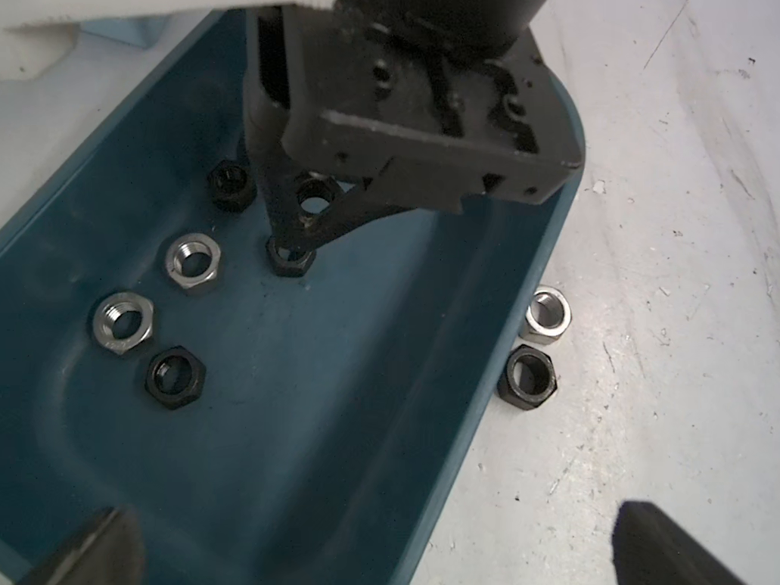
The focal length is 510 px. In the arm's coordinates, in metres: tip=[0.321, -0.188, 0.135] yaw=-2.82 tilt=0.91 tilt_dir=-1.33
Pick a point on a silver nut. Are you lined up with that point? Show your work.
Silver nut: at (107, 320)
Going straight down, the gripper lands at: (320, 504)
Gap right in the picture ≈ -0.091 m
Gap up in the picture ≈ 0.064 m
Picture right, in the arm's axes = (cos(yaw), sin(yaw)) = (cos(-2.82), sin(-2.82)) = (-0.949, -0.316)
Picture up, in the arm's axes = (-sin(yaw), cos(yaw)) = (0.316, -0.949)
Move = gap right × picture right + gap up × picture up = -0.091 × (-0.949, -0.316) + 0.064 × (0.316, -0.949) = (0.107, -0.032) m
Target = tip + move = (0.321, -0.188) + (0.107, -0.032) = (0.428, -0.220) m
Distance to move = √(0.107² + (-0.032)²) = 0.112 m
Lined up (within 0.02 m)? 0.112 ≥ 0.02, so no
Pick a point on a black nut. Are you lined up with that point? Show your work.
Black nut: at (172, 374)
Going straight down, the gripper lands at: (320, 504)
Gap right in the picture ≈ -0.063 m
Gap up in the picture ≈ 0.045 m
Picture right, in the arm's axes = (cos(yaw), sin(yaw)) = (cos(-2.82), sin(-2.82)) = (-0.949, -0.316)
Picture up, in the arm's axes = (-sin(yaw), cos(yaw)) = (0.316, -0.949)
Move = gap right × picture right + gap up × picture up = -0.063 × (-0.949, -0.316) + 0.045 × (0.316, -0.949) = (0.074, -0.023) m
Target = tip + move = (0.321, -0.188) + (0.074, -0.023) = (0.395, -0.211) m
Distance to move = √(0.074² + (-0.023)²) = 0.077 m
Lined up (within 0.02 m)? 0.077 ≥ 0.02, so no
